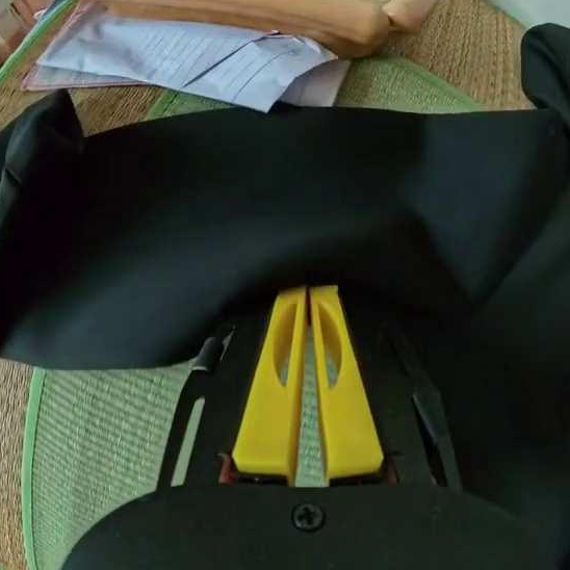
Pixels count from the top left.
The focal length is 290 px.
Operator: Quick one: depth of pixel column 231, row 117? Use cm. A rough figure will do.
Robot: 14
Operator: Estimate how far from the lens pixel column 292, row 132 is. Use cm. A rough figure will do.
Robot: 14
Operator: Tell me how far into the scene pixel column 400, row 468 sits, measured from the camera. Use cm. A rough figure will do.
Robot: 6
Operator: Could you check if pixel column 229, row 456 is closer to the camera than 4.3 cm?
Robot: no
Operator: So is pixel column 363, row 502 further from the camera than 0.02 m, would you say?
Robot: yes
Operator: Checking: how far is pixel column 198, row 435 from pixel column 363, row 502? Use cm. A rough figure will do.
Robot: 4
